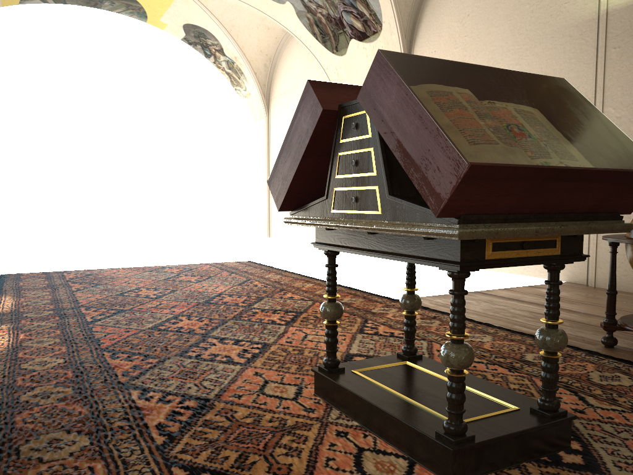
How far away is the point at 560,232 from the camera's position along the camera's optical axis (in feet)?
7.95

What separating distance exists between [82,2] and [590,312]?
17.3 meters

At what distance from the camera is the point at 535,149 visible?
227 cm

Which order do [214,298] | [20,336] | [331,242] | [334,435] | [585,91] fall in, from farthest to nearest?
[585,91], [214,298], [20,336], [331,242], [334,435]

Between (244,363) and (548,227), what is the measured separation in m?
2.67

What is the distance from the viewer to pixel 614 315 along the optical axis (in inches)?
189

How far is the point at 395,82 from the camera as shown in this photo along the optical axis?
92.7 inches

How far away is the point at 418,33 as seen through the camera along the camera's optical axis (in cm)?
1183

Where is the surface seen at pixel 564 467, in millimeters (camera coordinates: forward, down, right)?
(2615, 1043, 1181)

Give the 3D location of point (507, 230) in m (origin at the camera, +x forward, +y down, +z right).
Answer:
(2.26, -0.07, 0.79)

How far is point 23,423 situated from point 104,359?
126 cm

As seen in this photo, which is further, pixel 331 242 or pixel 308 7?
pixel 308 7

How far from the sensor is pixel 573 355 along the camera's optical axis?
4.53 m

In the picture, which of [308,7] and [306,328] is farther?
[308,7]

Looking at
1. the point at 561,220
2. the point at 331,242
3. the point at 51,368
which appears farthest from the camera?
the point at 51,368

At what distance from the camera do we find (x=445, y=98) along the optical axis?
232 centimetres

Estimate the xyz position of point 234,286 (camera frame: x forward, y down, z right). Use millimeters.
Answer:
(8132, 567, -1215)

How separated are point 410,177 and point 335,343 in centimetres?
155

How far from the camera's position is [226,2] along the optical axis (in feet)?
51.8

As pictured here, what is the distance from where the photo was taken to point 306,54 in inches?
647

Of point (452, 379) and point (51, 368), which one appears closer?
point (452, 379)

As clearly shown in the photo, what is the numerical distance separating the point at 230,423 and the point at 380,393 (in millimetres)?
875

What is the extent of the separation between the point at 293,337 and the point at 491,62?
733 cm
